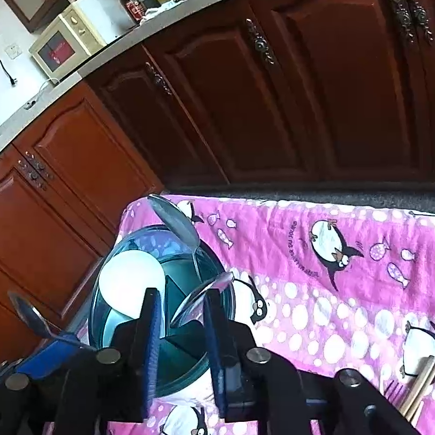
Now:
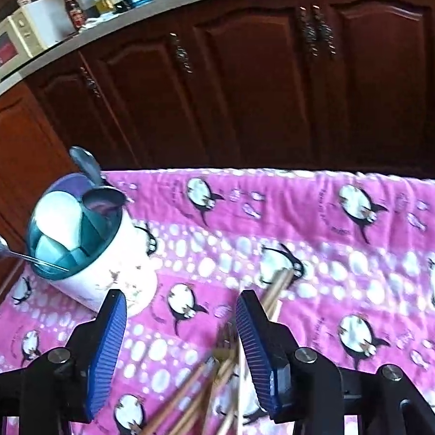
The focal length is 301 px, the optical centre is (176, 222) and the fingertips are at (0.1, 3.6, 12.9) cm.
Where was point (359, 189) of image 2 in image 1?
out of view
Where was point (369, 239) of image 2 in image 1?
out of view
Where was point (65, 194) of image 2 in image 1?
[141, 253]
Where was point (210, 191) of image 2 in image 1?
[344, 243]
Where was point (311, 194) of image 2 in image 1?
out of view
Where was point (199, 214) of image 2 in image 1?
[327, 273]
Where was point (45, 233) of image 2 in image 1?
[115, 308]
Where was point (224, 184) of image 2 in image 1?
[363, 233]
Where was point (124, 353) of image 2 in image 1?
out of view
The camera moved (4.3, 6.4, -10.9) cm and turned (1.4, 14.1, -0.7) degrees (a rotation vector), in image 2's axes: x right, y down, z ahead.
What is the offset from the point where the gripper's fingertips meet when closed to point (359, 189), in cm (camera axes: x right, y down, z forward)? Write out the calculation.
Same point in image 1: out of view, so can't triangulate
Depth by eye ~ 27.5 cm
Right of the camera ~ 19.3 cm
Down from the camera ~ -3.6 cm
Offset = (right, down, depth) - fingertips = (19.3, -3.6, 27.5) - (0.1, 3.6, 12.9) = (19.2, -7.2, 14.6) cm
Between the fingers? no
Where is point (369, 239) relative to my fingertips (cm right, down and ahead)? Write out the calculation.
Same point in image 1: out of view, so can't triangulate
Depth by eye ~ 26.7 cm
Right of the camera ~ 20.1 cm
Down from the camera ~ 1.7 cm
Offset = (right, down, depth) - fingertips = (20.1, 1.7, 26.7) - (0.1, 3.6, 12.9) = (20.0, -1.9, 13.8) cm
Between the fingers? no
